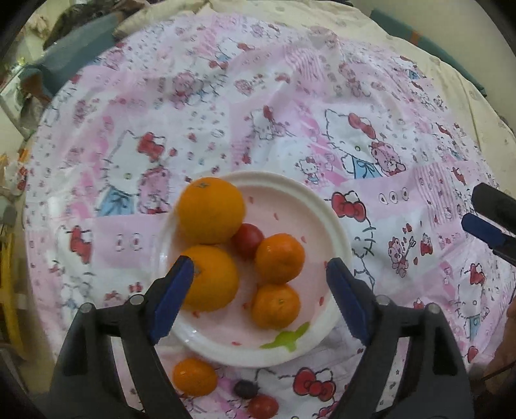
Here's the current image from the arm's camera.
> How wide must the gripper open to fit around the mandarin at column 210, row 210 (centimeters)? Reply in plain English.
The real-world width of the mandarin at column 210, row 210 is close to 6.3 cm.
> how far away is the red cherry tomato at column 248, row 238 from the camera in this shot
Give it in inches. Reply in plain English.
Relative to the camera, the red cherry tomato at column 248, row 238 sits at a depth of 7.3 in.
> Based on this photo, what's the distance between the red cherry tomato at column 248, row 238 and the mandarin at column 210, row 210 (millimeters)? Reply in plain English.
As the crow flies, the red cherry tomato at column 248, row 238 to the mandarin at column 210, row 210 is 46 mm.
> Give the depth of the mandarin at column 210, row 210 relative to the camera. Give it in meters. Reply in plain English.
The mandarin at column 210, row 210 appears at a camera distance of 0.162 m.
